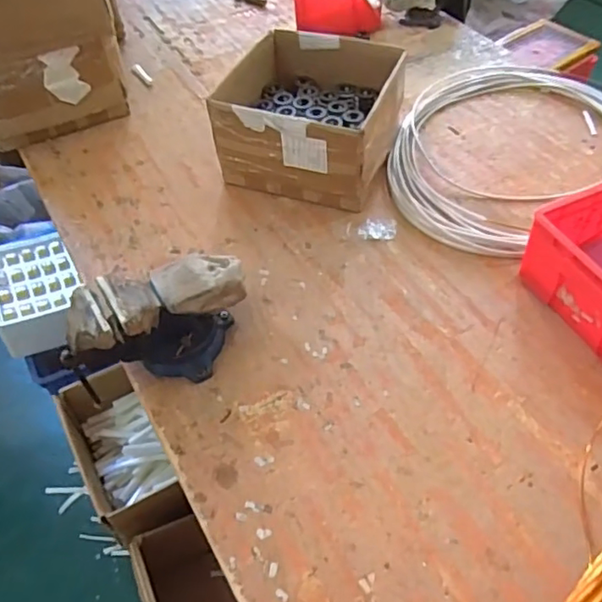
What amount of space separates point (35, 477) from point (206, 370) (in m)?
0.93

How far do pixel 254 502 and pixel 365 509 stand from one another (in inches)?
5.98

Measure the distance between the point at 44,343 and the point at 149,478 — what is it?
19.99 inches

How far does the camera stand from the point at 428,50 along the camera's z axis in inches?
62.78

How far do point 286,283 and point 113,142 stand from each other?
61.0cm

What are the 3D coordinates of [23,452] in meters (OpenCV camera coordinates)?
(-0.761, 0.422, 1.602)

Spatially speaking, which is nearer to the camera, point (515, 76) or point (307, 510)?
point (307, 510)

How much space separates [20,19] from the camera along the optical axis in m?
1.21

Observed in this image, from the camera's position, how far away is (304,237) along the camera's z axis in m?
1.12

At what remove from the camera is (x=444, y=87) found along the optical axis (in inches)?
55.91

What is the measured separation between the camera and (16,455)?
5.294ft

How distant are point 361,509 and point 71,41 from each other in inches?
43.81

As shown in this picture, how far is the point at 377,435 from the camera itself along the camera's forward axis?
32.46 inches

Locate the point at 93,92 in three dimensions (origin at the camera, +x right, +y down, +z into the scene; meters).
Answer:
(-0.456, -0.457, 1.346)

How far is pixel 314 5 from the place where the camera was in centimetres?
162.7

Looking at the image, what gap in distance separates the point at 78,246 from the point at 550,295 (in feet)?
2.85

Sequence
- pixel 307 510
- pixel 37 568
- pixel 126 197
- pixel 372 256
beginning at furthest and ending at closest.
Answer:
pixel 37 568 → pixel 126 197 → pixel 372 256 → pixel 307 510

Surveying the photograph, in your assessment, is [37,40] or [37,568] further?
[37,568]

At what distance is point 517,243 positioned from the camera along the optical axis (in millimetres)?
1055

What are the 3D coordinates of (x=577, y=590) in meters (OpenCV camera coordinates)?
(0.344, 0.359, 0.661)

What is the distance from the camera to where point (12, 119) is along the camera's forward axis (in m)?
1.30

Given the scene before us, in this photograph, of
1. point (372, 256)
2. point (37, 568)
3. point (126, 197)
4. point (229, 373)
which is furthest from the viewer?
point (37, 568)

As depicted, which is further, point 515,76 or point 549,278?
point 515,76
